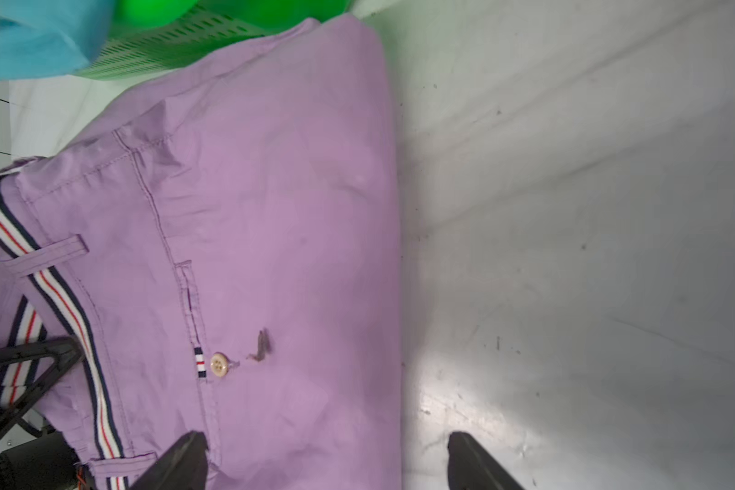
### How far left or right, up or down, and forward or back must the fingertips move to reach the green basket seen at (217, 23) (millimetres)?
55 mm to the left / 122 mm up / 115 mm forward.

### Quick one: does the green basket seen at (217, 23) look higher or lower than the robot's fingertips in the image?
Higher.

